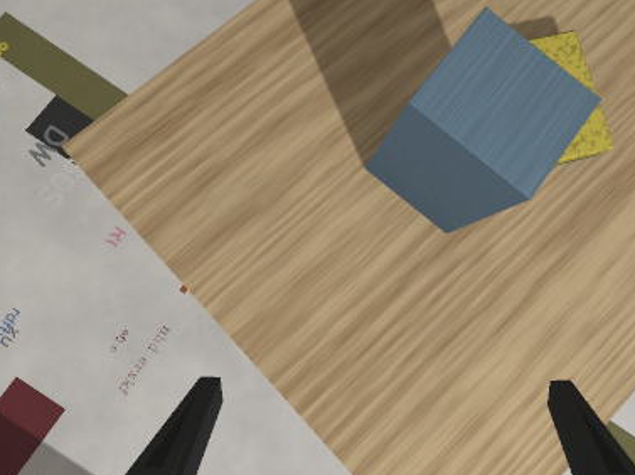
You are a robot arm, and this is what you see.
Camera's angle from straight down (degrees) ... 7
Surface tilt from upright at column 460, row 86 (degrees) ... 90
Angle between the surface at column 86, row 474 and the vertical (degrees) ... 90
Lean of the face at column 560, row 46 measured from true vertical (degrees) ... 90
